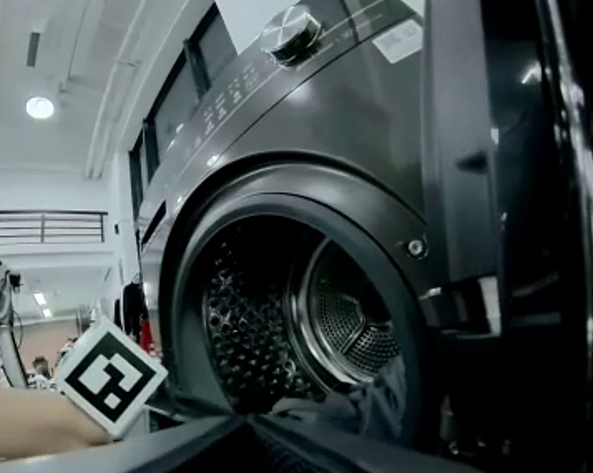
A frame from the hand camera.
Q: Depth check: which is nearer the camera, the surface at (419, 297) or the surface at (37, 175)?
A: surface at (419, 297)
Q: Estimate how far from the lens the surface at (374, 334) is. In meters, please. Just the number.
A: 0.638
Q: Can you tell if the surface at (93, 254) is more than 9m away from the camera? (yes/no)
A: no
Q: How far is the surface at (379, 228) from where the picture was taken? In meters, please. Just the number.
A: 0.189
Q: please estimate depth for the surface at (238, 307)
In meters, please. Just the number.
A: 0.631
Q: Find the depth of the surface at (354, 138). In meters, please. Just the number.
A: 0.194
